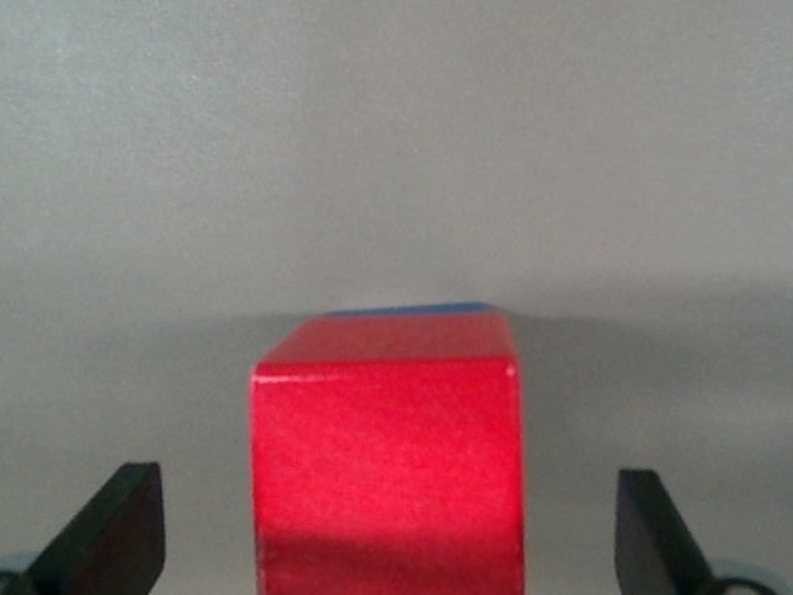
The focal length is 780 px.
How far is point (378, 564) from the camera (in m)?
0.15
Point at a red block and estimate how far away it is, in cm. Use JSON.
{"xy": [386, 492], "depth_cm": 14.7}
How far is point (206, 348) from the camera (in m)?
0.24
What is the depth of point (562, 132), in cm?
23.2
